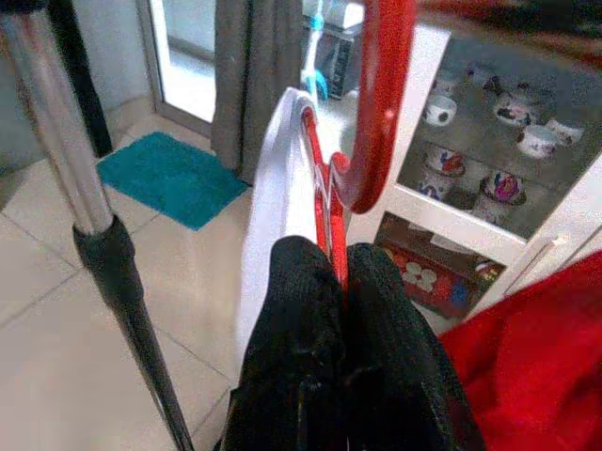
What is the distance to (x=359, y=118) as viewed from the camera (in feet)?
0.202

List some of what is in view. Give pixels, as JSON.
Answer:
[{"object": "red hanger", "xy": [361, 121]}]

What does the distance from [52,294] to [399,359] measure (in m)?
1.107

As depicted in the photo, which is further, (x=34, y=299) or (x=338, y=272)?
(x=34, y=299)

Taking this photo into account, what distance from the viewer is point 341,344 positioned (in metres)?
0.065

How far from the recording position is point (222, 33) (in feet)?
2.994

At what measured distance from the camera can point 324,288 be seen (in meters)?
0.073

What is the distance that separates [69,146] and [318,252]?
15.0 centimetres

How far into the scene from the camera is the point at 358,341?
66mm

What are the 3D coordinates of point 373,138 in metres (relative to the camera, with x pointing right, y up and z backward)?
(0.011, 0.013, -0.061)

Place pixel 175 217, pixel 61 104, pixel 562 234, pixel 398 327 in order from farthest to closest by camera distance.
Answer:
pixel 175 217, pixel 562 234, pixel 61 104, pixel 398 327

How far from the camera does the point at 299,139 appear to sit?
170 millimetres

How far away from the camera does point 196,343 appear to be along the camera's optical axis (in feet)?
2.988

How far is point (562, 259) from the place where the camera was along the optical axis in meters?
0.612

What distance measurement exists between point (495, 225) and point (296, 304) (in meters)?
0.705

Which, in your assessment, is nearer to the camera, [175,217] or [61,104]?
[61,104]

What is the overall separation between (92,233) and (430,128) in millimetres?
573

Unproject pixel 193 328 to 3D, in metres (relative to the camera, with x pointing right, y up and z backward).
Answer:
(-0.268, -0.266, -0.935)
